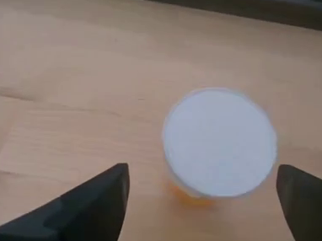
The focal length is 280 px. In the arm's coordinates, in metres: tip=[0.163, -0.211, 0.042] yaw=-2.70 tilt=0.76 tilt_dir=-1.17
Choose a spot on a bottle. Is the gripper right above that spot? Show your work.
Bottle: pixel (220, 142)
Where the gripper would land: (205, 182)
Offset right in the image: about 0.006 m
Offset up in the image: about 0.016 m
Image right, in the arm's axes = (cos(yaw), sin(yaw)) = (cos(-2.70), sin(-2.70)) = (-0.904, -0.427)
Image up, in the arm's axes = (-sin(yaw), cos(yaw)) = (0.427, -0.904)
Move = offset right * image right + offset up * image up = 0.006 * (-0.904, -0.427) + 0.016 * (0.427, -0.904) = (0.001, -0.017) m
Goal = tip + move = (0.163, -0.211) + (0.001, -0.017) = (0.164, -0.228) m
Distance to move = sqrt(0.001^2 + (-0.017)^2) = 0.017 m
Lined up (within 0.02 m)? 0.017 < 0.02, so yes
